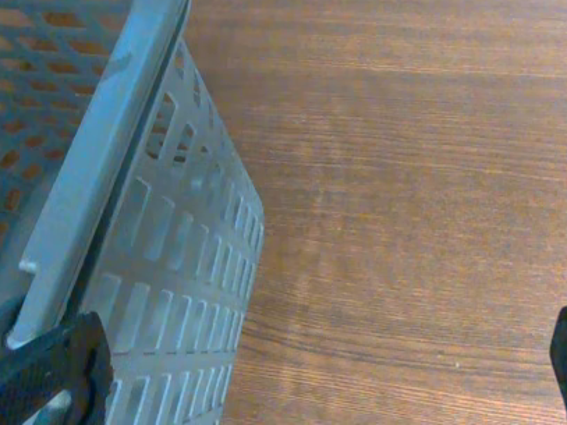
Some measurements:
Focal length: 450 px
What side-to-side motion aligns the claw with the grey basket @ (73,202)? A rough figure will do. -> left: 7 centimeters
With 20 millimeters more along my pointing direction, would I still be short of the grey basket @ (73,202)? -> yes
